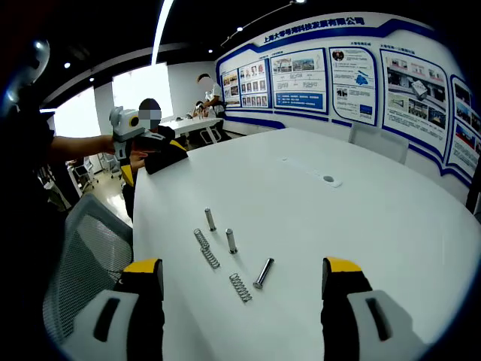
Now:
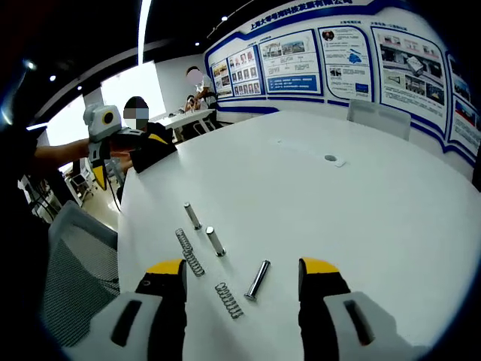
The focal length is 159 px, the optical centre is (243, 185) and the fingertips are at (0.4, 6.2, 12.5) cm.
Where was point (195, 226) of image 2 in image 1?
[210, 228]
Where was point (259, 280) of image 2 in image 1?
[265, 273]
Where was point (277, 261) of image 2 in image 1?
[279, 260]
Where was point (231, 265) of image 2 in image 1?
[242, 261]
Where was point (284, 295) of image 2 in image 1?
[285, 286]
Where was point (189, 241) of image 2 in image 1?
[206, 240]
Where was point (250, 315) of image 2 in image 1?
[257, 300]
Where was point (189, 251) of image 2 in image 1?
[206, 248]
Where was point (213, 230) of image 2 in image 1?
[231, 231]
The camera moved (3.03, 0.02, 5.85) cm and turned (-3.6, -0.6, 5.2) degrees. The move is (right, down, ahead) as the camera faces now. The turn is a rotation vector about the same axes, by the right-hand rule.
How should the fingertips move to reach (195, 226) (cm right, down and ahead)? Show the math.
Match in image 1: (210, 228)
Lens distortion: too large to triangulate
Depth ≈ 27.7 cm
Right of the camera ≈ -8.9 cm
Down from the camera ≈ 7.5 cm
From the fingertips = (right, down, depth) - fingertips = (-8.9, 7.5, 27.7) - (0.4, 6.2, 12.5) = (-9.3, 1.3, 15.2) cm
Between the fingers? no
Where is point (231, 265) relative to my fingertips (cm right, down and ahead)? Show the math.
Match in image 1: (242, 261)
Lens distortion: too large to triangulate
Depth ≈ 20.9 cm
Right of the camera ≈ -1.7 cm
Down from the camera ≈ 11.6 cm
From the fingertips = (right, down, depth) - fingertips = (-1.7, 11.6, 20.9) - (0.4, 6.2, 12.5) = (-2.1, 5.4, 8.4) cm
Between the fingers? no
